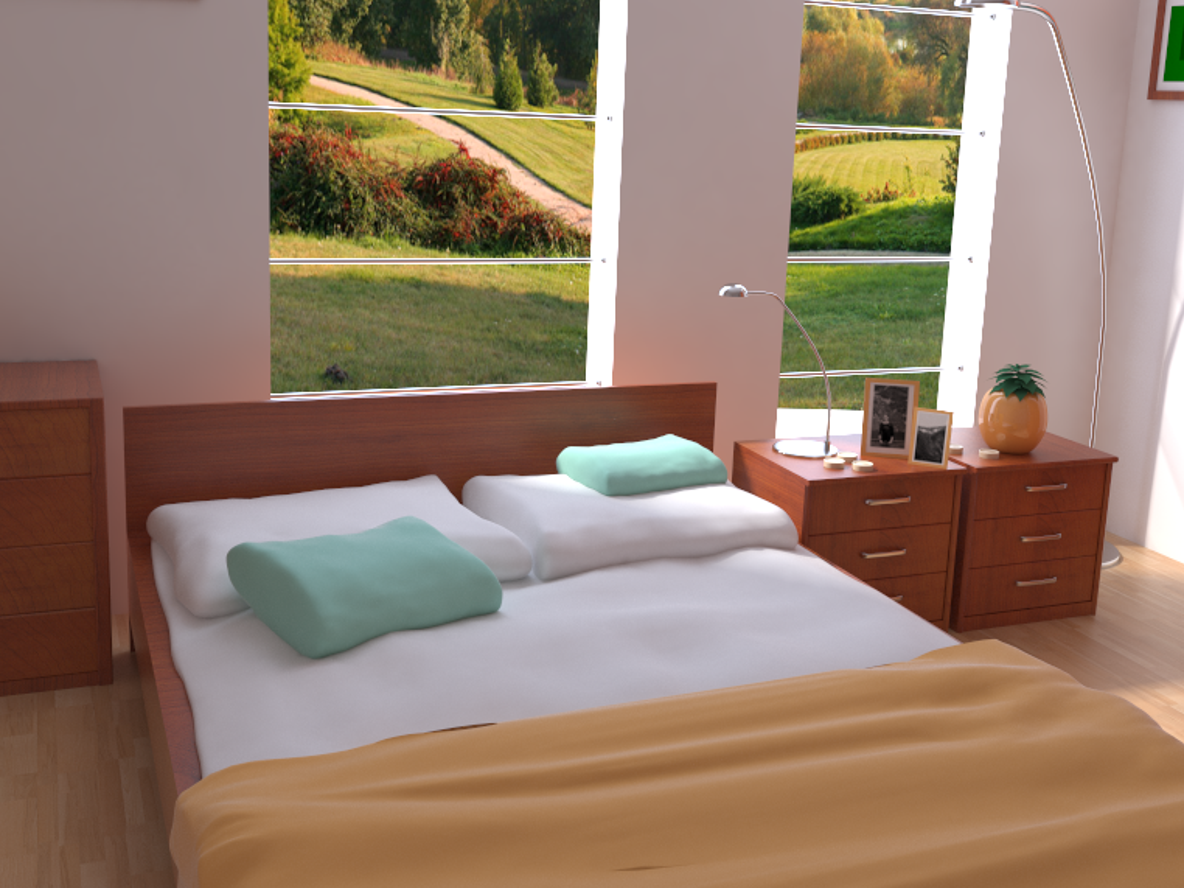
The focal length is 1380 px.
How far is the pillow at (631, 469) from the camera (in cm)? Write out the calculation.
Opposite edges: (559, 472), (714, 454)
Physical span ≈ 36.5 cm
Span in pixels = √((714 - 559)² + (472 - 454)²) = 156 px
Depth = focal length × physical span / span in pixels = 1380 × 36.5 / 156 = 322.9 cm
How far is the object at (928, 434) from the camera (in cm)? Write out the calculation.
Opposite edges: (934, 409), (928, 466)
Physical span ≈ 13.6 cm
Span in pixels = √((934 - 928)² + (466 - 409)²) = 57 px
Depth = focal length × physical span / span in pixels = 1380 × 13.6 / 57 = 329.3 cm
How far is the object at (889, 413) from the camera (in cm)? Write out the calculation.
Opposite edges: (889, 379), (889, 456)
Physical span ≈ 18.9 cm
Span in pixels = 456 - 379 = 77 px
Depth = focal length × physical span / span in pixels = 1380 × 18.9 / 77 = 338.7 cm
